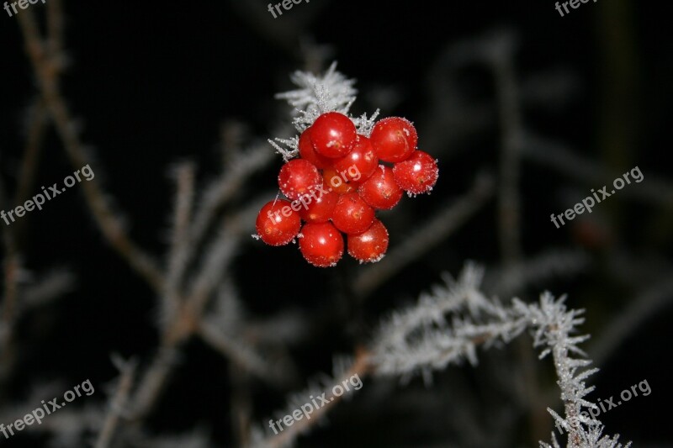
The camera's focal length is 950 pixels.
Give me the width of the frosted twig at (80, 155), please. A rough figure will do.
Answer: 4 millimeters.
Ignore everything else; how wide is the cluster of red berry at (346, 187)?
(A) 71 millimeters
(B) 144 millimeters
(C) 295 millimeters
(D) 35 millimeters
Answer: (D)
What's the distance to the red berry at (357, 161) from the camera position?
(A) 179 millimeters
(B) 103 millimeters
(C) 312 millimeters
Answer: (A)
